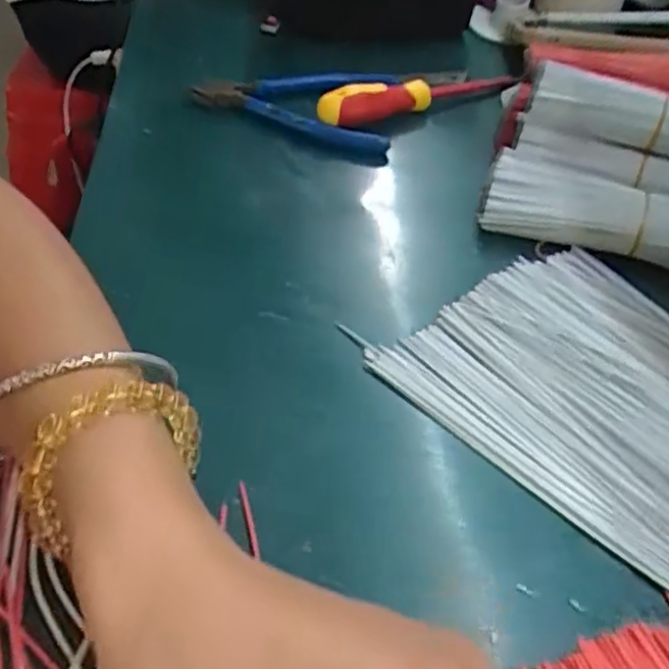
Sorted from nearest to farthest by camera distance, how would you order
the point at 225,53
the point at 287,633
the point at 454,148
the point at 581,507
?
the point at 287,633, the point at 581,507, the point at 454,148, the point at 225,53

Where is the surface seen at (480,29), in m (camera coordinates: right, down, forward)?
(0.102, -0.214, 0.491)

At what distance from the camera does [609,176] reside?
1.181 ft

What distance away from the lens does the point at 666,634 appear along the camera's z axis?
209mm

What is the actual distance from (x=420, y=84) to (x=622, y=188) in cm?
14.6

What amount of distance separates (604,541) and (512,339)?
92 mm

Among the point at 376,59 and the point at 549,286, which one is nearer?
the point at 549,286

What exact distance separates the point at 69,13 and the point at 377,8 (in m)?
0.576

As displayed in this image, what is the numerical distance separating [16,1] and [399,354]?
3.714 ft

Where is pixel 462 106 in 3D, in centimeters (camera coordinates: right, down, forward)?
(8.3, -14.8, 45.6)

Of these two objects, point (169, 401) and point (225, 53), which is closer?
point (169, 401)

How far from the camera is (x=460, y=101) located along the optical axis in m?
0.456

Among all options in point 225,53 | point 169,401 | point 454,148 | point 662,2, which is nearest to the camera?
point 169,401

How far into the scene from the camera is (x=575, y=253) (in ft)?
1.157

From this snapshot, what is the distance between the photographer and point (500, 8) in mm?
477

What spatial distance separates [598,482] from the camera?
25.3 cm

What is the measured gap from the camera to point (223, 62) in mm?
782

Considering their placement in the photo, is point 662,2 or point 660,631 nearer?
point 660,631

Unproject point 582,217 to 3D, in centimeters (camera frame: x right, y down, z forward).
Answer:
(12.7, -6.0, 35.8)

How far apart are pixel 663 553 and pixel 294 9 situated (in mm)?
560

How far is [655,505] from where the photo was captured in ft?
0.808

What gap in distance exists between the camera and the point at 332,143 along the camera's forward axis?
0.431m

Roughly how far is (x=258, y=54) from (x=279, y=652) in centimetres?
63.5
